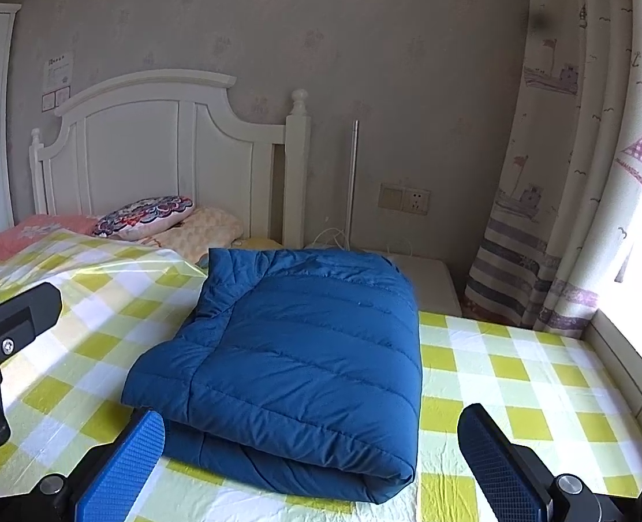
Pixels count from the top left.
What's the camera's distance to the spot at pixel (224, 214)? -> 127.2 cm.
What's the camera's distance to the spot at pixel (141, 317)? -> 48.9 cm.
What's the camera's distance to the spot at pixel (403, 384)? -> 25.9 cm.
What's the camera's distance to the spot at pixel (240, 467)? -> 24.2 cm.
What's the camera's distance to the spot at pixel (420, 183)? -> 120.4 cm.
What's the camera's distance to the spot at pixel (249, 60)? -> 115.2 cm.
